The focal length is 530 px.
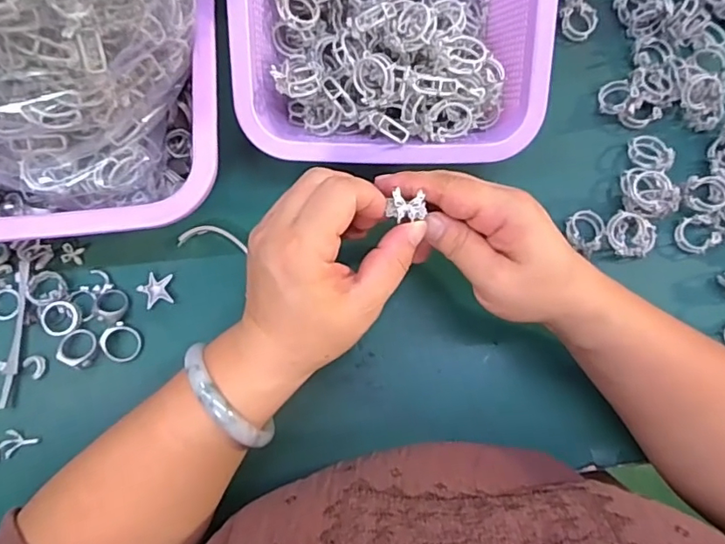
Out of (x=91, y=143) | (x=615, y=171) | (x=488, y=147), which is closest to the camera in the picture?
(x=91, y=143)

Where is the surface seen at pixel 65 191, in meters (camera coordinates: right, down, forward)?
(-0.174, -0.047, 0.307)

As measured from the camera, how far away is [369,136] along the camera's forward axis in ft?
1.145

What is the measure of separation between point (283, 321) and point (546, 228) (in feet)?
0.471

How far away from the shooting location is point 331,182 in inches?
9.99

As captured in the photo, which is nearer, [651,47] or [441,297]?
[441,297]

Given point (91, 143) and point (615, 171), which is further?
point (615, 171)

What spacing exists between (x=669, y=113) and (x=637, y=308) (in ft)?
0.637

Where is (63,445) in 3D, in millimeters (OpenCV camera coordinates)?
(-194, 112, 342)

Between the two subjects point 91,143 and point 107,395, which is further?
point 107,395

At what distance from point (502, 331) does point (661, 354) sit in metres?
0.103

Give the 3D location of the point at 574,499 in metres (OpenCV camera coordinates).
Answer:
(0.105, 0.113, 0.265)

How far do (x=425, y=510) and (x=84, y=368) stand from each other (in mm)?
236

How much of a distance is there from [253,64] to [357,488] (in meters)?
0.256

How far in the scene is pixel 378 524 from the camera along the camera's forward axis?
0.252 metres

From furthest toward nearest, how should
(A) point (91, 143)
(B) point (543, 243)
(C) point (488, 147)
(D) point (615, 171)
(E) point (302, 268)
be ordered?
(D) point (615, 171), (C) point (488, 147), (A) point (91, 143), (B) point (543, 243), (E) point (302, 268)

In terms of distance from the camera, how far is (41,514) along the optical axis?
10.74 inches

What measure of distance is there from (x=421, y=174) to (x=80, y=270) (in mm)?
244

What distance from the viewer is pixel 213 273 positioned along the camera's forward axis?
0.366 meters

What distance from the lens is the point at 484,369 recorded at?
14.14 inches

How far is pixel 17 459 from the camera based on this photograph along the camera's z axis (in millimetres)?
338

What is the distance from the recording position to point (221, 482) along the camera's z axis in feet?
0.979

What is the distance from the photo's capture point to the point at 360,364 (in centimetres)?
35.7
